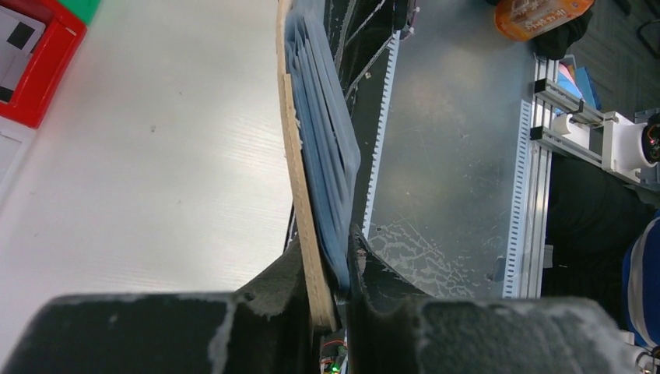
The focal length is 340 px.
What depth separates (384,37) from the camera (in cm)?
18.2

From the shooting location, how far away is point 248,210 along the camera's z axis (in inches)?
17.49

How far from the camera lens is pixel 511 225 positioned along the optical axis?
0.687 metres

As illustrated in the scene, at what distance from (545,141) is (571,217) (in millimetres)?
197

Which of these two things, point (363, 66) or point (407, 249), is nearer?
point (363, 66)

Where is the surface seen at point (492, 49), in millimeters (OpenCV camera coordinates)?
(325, -286, 691)

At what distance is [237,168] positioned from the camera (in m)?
0.441

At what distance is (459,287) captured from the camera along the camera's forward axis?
0.609 meters

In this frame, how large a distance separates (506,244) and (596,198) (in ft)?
0.944

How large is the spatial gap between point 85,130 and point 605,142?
3.444 feet

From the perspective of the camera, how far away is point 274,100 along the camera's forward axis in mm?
469

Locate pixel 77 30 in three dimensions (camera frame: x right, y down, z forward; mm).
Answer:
(-264, -161, 342)

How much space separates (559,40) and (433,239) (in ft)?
1.794

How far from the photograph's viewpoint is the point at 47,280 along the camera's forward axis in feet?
1.129

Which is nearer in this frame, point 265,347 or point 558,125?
point 265,347

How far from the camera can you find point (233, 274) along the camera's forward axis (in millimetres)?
431

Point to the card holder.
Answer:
(312, 147)

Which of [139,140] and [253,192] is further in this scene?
[253,192]
